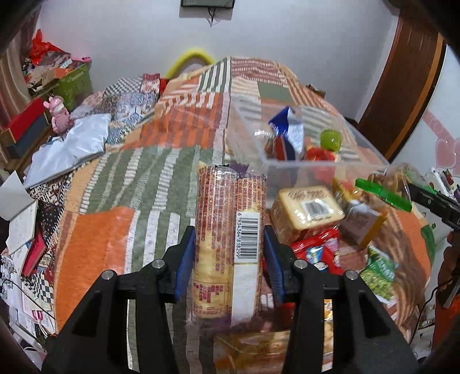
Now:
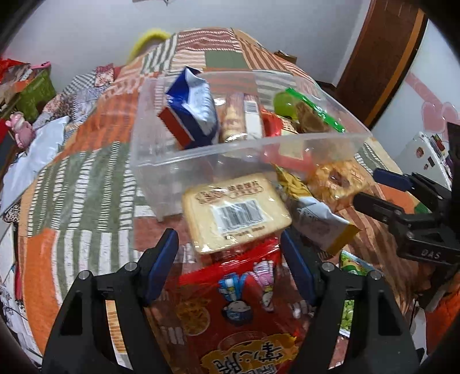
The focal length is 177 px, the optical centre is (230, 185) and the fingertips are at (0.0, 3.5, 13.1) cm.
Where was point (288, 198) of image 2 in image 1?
[342, 202]
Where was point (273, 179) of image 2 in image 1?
[330, 191]
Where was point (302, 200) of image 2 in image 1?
[351, 202]
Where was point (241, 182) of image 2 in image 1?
[313, 189]
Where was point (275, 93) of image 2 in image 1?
[321, 130]
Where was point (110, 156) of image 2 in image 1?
[193, 156]
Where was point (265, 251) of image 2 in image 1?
[332, 232]
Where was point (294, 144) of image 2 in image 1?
[344, 168]
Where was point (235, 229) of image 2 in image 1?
[316, 216]
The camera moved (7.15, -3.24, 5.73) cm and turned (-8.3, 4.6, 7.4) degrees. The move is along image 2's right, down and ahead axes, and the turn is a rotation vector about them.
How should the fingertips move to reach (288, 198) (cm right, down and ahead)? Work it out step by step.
Match in image 1: (342, 202)
Lens distortion: too large to triangulate
Estimated depth: about 12.5 cm
Right of the camera = (x - centre x) * depth / focal length = (288 - 230) * 12.5 / 177 = 4.1 cm
Down from the camera = (y - centre y) * depth / focal length = (198 - 185) * 12.5 / 177 = 0.9 cm
Offset = (right, down, depth) - fingertips = (4.1, 0.9, 12.5) - (0.0, 3.5, 13.1) = (4.1, -2.6, -0.6) cm
Between the fingers? no
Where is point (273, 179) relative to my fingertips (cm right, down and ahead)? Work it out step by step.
Match in image 1: (330, 191)
Lens distortion: too large to triangulate
Estimated depth: about 14.5 cm
Right of the camera = (x - centre x) * depth / focal length = (273 - 230) * 14.5 / 177 = 3.5 cm
Down from the camera = (y - centre y) * depth / focal length = (179 - 185) * 14.5 / 177 = -0.5 cm
Offset = (right, down, depth) - fingertips = (3.5, -0.5, 14.5) - (0.0, 3.5, 13.1) = (3.5, -4.0, 1.4) cm
Between the fingers? no
